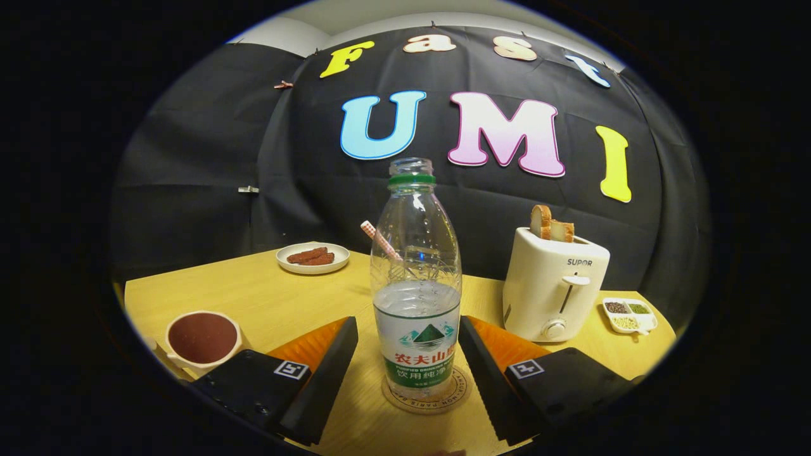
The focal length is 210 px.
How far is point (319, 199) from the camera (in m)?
0.735
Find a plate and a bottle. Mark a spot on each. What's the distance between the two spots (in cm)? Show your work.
Plate: pixel (294, 249), depth ≈ 55.7 cm
Bottle: pixel (415, 274), depth ≈ 10.9 cm
Offset in the image plane ≈ 35.7 cm
Depth offset = 55.7 - 10.9 = 44.8 cm
Total distance = √(offset in the image plane² + depth offset²) = √(35.7² + 44.8²) = 57.3 cm
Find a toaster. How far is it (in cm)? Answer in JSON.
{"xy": [555, 273], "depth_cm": 18.3}
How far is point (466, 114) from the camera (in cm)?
49.2
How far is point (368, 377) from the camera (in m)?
0.160
